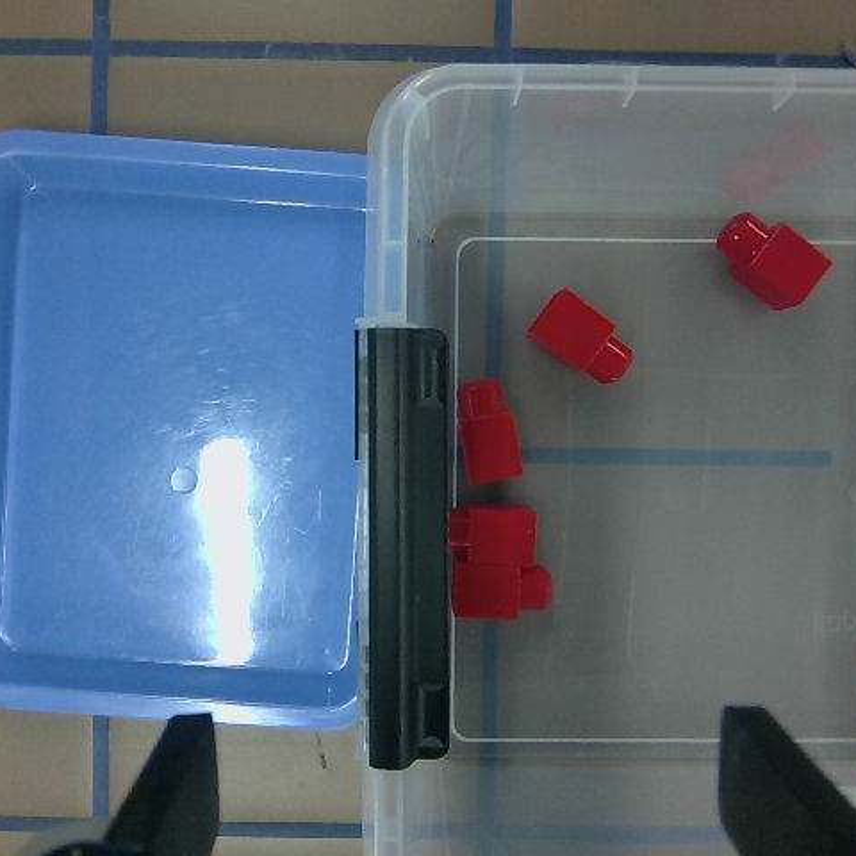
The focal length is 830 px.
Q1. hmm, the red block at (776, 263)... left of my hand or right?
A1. right

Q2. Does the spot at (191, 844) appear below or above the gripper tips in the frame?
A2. below

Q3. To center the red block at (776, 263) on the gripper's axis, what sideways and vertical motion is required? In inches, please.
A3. 7.8in to the right, then 4.6in up

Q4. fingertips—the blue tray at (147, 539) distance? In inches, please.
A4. approx. 15.0in

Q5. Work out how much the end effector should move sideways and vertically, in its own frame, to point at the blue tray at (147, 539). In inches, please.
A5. 6.6in to the left, then 1.9in down

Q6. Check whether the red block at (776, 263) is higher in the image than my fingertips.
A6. yes

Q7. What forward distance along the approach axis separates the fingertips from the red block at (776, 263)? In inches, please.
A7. approx. 12.6in

